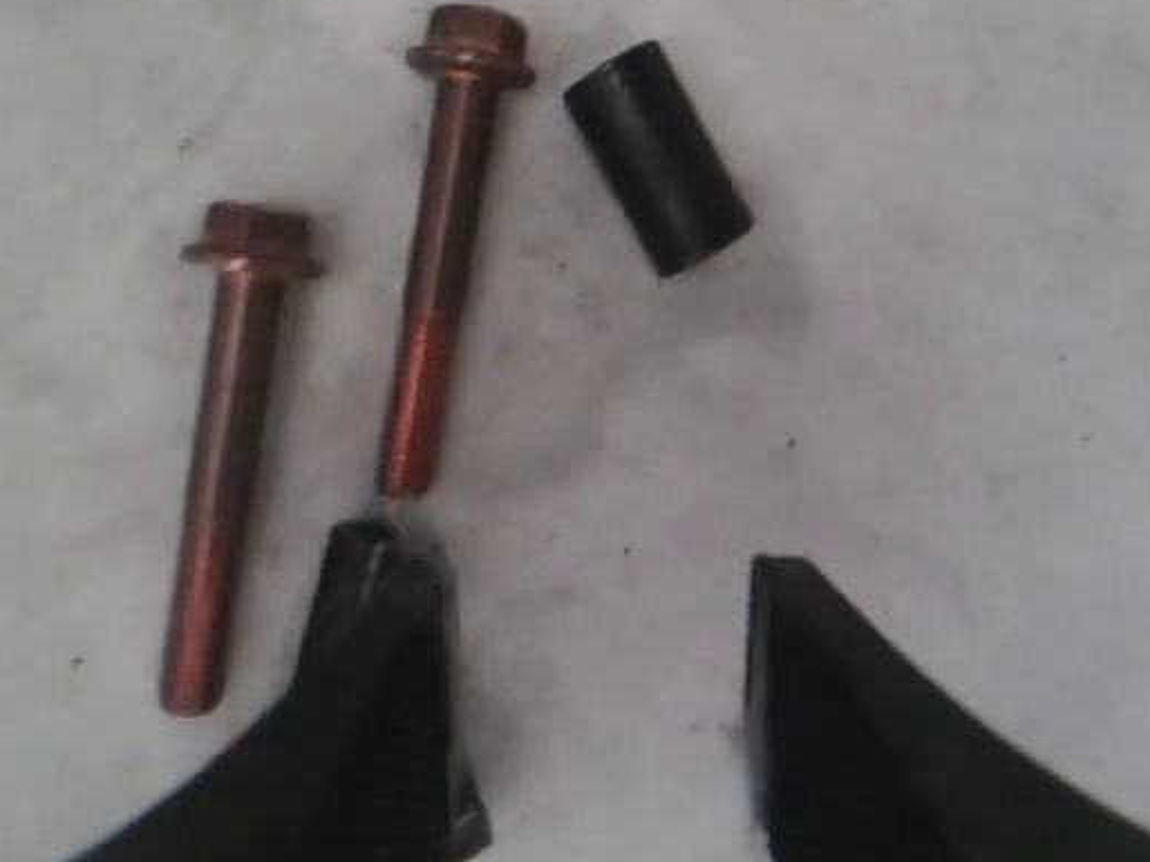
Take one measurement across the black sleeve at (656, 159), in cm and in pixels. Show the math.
True size ≈ 1.7 cm
Endpoints: (609, 185), (705, 133)
Size in pixels = sqrt((705 - 609)^2 + (185 - 133)^2) = 109 px
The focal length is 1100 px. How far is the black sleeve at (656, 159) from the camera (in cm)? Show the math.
Depth = focal length * true size / size in pixels = 1100 * 1.7 / 109 = 17.2 cm
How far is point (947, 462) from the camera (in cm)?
19.1
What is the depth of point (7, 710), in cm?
15.9
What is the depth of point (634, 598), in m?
0.179
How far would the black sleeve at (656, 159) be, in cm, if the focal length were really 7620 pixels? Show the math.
Depth = focal length * true size / size in pixels = 7620 * 1.7 / 109 = 118.8 cm
